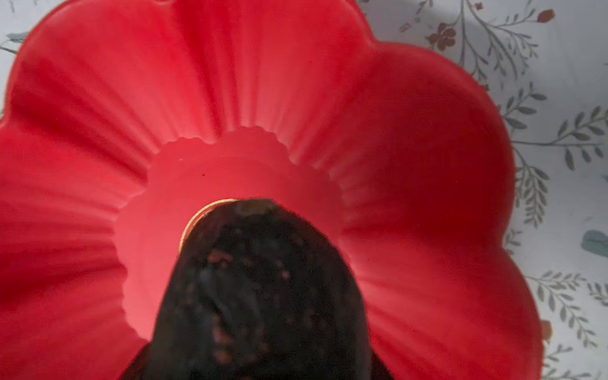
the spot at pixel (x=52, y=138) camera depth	14.5 centimeters
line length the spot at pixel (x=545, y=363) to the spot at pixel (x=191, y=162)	20.9 centimeters
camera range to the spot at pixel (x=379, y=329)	17.8 centimeters
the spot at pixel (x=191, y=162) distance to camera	18.0 centimeters
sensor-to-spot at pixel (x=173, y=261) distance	18.3 centimeters
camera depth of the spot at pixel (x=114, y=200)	17.6 centimeters
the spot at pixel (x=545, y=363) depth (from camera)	19.5 centimeters
